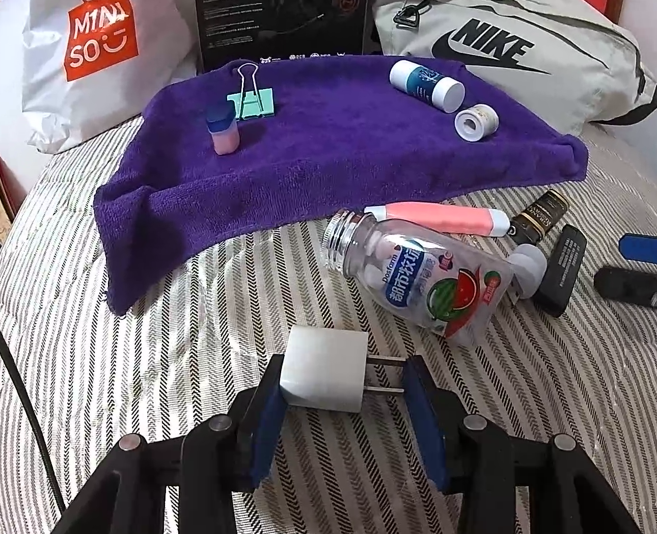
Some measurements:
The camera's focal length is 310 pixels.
[request] I want to know how far the white charger located at (324,376) is from the camera. Give it in cm. Answer in JSON.
[reply] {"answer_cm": 10}
[request] I want to know how far the striped bedcover located at (148,363) is from the camera. Give it in cm. Answer in JSON.
[reply] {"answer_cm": 12}
[request] I want to know how far the point at (255,502) is from the camera. Give it in cm. Answer in JSON.
[reply] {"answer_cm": 9}
